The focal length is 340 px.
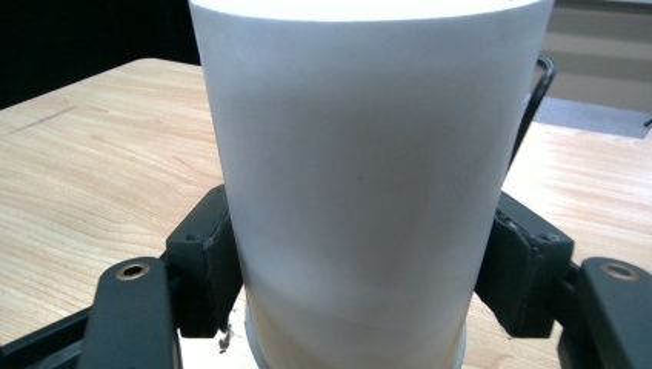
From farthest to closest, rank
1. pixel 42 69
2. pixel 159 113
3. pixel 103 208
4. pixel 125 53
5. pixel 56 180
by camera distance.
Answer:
1. pixel 125 53
2. pixel 42 69
3. pixel 159 113
4. pixel 56 180
5. pixel 103 208

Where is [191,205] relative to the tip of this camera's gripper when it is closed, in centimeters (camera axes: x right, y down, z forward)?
(-12.6, 1.2, 18.1)

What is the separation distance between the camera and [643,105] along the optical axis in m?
1.251

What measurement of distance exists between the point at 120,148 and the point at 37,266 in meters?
0.162

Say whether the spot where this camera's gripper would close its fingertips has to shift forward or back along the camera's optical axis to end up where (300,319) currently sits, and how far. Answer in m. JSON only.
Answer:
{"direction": "back", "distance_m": 0.046}

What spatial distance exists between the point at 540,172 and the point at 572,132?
12.6 centimetres

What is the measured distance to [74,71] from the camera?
3.739 ft

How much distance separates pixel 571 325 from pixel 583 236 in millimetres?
269

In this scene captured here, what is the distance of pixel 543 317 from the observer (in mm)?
71

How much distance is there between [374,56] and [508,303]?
6.6 centimetres

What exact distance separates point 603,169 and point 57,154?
1.909ft

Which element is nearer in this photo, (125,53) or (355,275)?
(355,275)

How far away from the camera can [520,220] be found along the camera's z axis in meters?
0.075

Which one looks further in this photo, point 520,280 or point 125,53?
point 125,53

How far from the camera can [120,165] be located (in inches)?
13.41

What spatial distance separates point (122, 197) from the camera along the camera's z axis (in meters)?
0.300

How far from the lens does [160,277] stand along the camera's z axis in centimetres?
6.2

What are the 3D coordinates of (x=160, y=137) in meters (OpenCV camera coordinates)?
(-0.190, -0.054, 0.385)

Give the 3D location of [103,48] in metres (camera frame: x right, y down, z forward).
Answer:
(-0.807, -0.495, 1.209)

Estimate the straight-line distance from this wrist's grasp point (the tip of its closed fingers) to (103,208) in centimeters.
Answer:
26.8

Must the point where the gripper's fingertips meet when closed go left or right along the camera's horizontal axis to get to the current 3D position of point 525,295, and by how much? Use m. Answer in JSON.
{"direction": "right", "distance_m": 0.033}

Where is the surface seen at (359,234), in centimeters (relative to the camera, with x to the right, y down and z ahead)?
(0.5, 0.8, 5.3)

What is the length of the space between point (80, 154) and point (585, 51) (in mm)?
1569

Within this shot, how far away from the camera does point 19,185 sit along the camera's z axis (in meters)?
0.311

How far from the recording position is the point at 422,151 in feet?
0.151

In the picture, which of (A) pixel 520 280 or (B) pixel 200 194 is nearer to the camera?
(A) pixel 520 280

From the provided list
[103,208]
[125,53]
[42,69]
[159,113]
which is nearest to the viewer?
[103,208]
